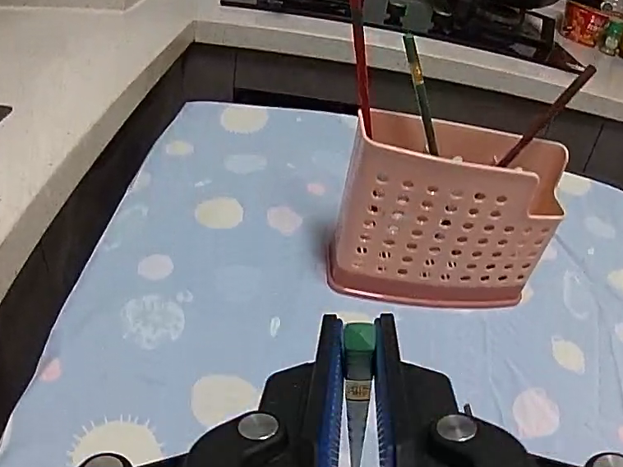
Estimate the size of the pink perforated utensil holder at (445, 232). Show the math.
Real span ≈ 15.7 cm
Edge pixels: (432, 305), (466, 126)
Apparent span = √((466 − 432)² + (305 − 126)²) = 182 px
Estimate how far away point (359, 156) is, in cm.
36.4
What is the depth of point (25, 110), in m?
0.453
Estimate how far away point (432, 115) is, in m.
0.907
